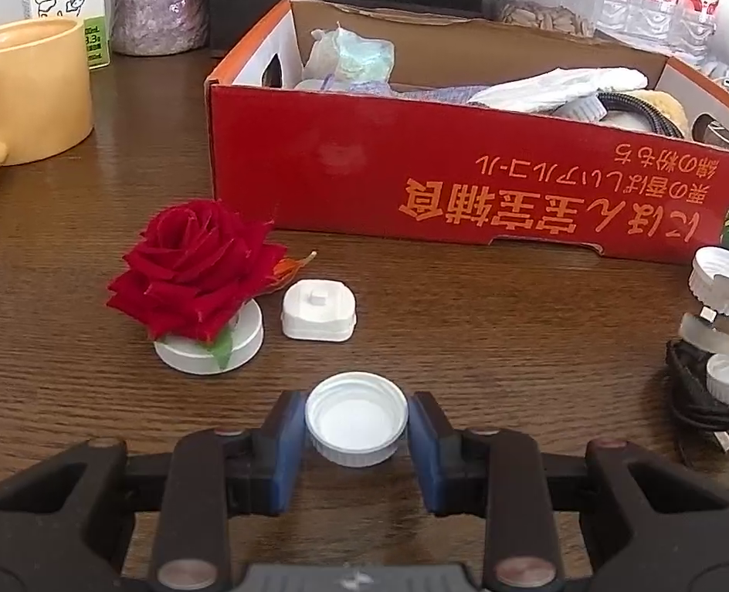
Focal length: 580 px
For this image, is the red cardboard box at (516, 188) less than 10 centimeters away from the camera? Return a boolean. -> false
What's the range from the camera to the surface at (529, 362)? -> 21.4 centimeters
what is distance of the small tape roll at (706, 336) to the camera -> 19.0 centimeters
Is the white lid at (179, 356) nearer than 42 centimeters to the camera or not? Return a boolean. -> true
